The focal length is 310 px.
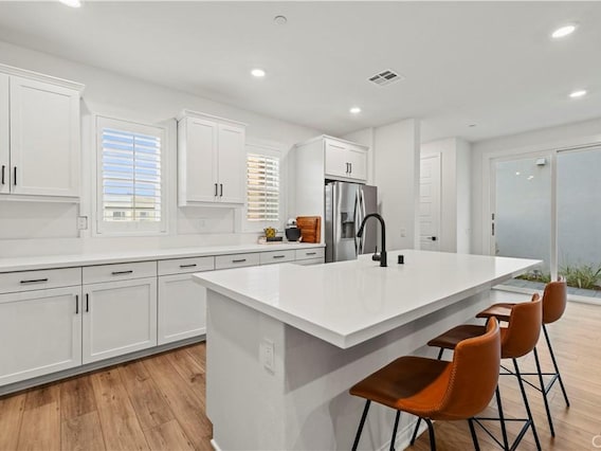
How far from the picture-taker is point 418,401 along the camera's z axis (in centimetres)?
105

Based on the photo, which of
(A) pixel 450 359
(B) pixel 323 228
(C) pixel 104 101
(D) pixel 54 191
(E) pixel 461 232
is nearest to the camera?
(A) pixel 450 359

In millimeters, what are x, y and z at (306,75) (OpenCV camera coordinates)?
(66, -1521, 3196)

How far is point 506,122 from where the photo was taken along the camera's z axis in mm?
4565

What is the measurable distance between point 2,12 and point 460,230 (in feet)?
19.8

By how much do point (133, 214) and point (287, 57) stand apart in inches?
85.9

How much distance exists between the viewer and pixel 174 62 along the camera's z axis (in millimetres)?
2995

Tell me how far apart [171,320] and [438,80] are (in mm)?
3579

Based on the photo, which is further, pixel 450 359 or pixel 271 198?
pixel 271 198

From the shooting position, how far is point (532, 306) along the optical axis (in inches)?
54.9

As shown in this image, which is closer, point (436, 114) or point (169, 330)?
point (169, 330)

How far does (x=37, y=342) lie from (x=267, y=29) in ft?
9.43

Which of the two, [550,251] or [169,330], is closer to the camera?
[169,330]

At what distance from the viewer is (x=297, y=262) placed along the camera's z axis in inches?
154

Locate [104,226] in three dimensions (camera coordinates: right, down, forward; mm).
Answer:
(-1911, 6, 3159)

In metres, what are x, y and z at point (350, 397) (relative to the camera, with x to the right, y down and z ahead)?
(0.23, 0.78, 1.42)

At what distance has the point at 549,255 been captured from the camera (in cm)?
491

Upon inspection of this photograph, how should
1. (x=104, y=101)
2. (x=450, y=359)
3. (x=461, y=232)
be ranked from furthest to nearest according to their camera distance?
(x=461, y=232) → (x=104, y=101) → (x=450, y=359)

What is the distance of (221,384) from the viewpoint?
5.29 ft

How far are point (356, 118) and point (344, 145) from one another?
43cm

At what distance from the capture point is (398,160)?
4.54m

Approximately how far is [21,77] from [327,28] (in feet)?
7.80

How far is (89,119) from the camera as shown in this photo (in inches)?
121
